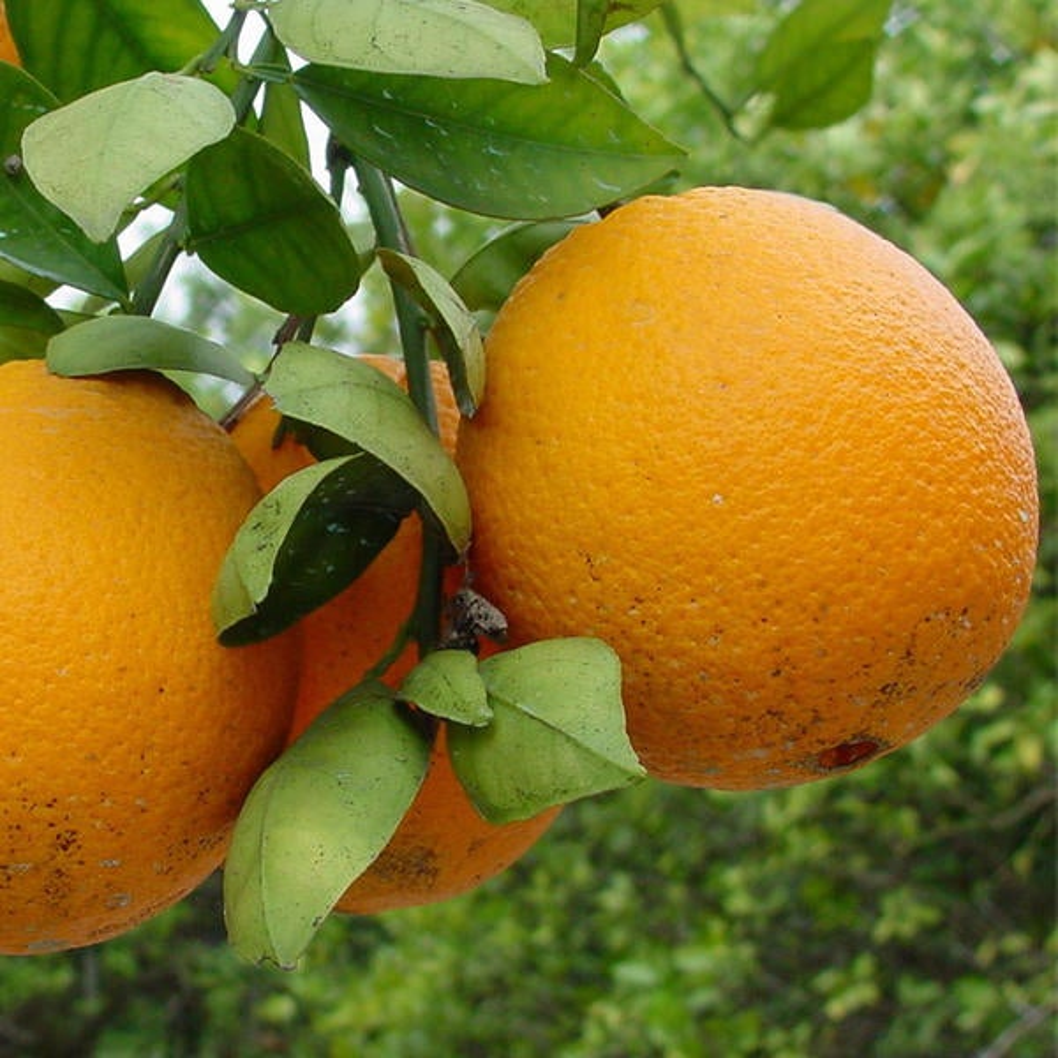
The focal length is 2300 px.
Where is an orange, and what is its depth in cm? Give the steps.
Pixel: (753, 484)
Endpoints: (573, 235), (928, 727)
Size in pixels = sqrt((928 - 573)**2 + (727 - 235)**2) = 607 px
Actual size ~ 8.0 cm
Distance from the camera = focal length * actual size / size in pixels = 2300 * 8.0 / 607 = 30.3 cm
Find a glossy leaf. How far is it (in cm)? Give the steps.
Pixel: (492, 138)
Endpoints: (302, 96), (672, 166)
Size in pixels = sqrt((672 - 302)**2 + (166 - 96)**2) = 377 px
Actual size ~ 5.2 cm
Distance from the camera = focal length * actual size / size in pixels = 2300 * 5.2 / 377 = 31.7 cm
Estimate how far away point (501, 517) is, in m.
0.308
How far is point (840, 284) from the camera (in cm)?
31.2
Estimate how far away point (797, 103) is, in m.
0.425
